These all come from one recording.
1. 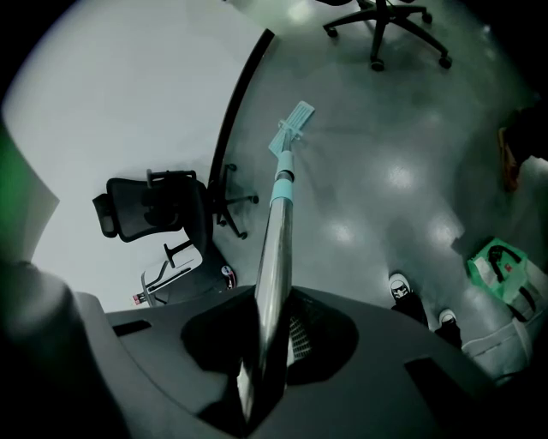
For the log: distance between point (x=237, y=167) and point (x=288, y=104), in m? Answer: 0.637
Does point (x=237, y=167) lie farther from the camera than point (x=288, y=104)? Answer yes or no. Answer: Yes.
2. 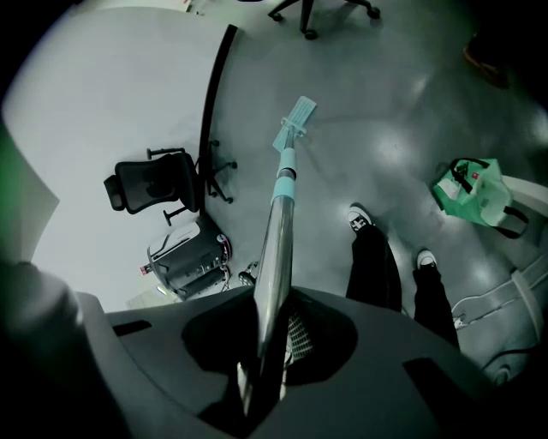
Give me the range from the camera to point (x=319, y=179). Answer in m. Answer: 0.693
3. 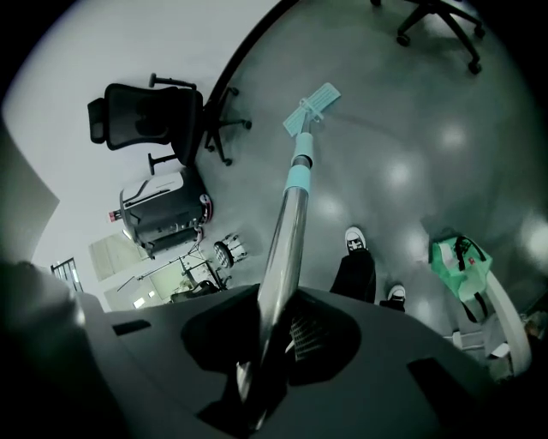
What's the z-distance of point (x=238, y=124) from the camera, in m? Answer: 0.907
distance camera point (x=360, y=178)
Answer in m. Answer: 0.559
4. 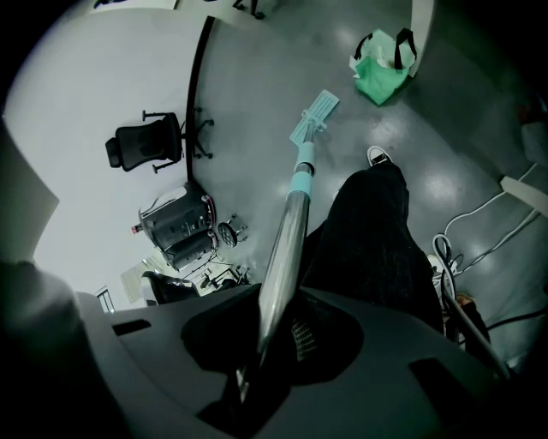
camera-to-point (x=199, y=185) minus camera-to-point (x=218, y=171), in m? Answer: 0.511
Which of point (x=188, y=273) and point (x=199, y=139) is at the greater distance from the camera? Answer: point (x=188, y=273)
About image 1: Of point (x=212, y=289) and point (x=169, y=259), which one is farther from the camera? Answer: point (x=212, y=289)
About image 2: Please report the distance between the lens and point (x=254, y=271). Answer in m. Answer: 1.533
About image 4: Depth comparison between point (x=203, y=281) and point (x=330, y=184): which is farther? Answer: point (x=203, y=281)
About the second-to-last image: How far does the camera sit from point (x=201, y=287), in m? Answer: 1.783
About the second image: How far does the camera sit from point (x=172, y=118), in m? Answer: 0.824
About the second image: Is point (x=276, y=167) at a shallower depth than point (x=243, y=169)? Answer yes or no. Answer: Yes.
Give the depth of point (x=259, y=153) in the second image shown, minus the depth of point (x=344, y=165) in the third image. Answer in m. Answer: 0.314
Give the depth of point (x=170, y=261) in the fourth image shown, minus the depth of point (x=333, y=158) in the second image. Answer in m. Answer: 1.239
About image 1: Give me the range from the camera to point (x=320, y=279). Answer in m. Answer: 0.792
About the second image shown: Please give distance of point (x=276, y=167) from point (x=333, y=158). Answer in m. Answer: 0.380
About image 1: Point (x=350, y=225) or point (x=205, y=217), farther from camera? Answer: point (x=205, y=217)
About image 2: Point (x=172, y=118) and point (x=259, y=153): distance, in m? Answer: 0.948
